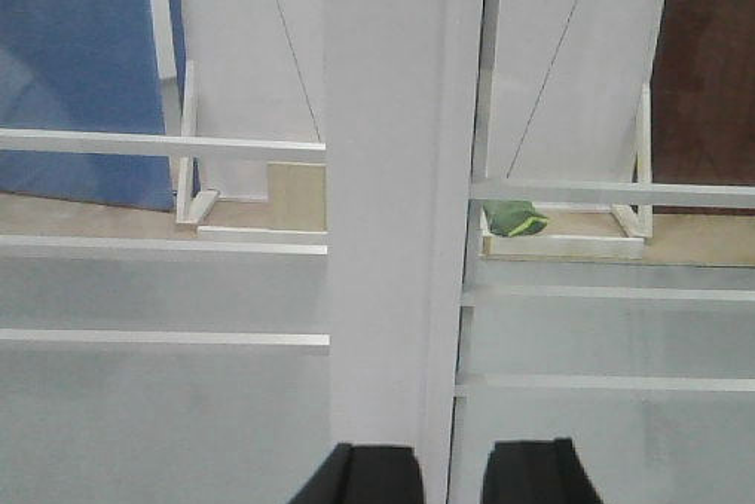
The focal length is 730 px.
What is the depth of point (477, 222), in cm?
44.8
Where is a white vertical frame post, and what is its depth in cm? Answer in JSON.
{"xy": [402, 51], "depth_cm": 37.4}
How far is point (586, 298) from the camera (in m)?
0.480
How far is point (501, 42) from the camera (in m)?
0.415
